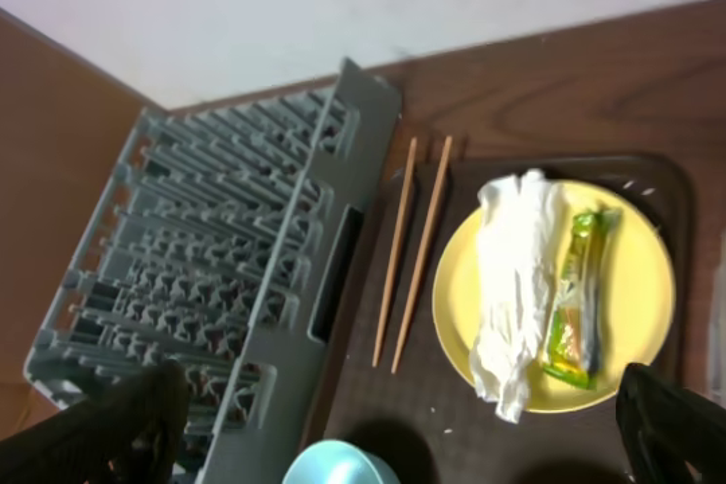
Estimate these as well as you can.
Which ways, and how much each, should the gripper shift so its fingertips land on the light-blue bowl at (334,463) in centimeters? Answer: 5.6 to the left / 26.2 down / 19.1 forward
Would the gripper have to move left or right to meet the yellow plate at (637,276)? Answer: right
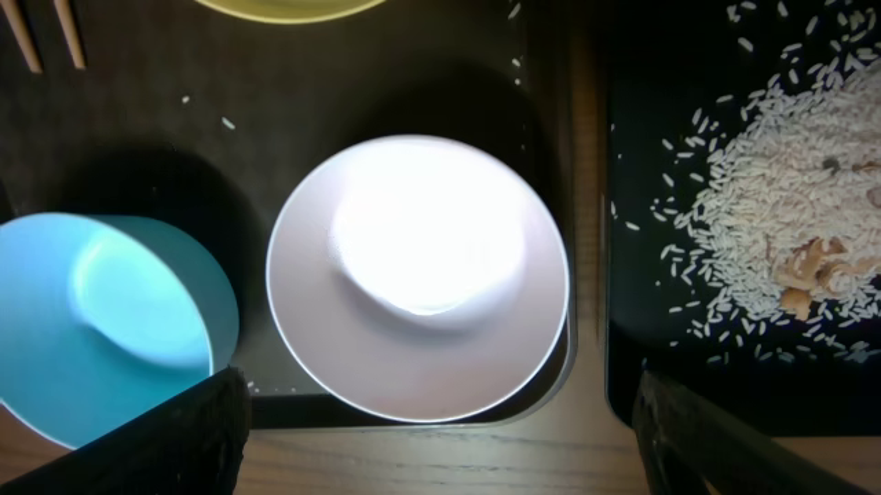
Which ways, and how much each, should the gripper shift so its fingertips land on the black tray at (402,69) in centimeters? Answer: 1.6 to the left / 6.0 up / 14.0 forward
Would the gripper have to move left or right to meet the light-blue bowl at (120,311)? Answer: left
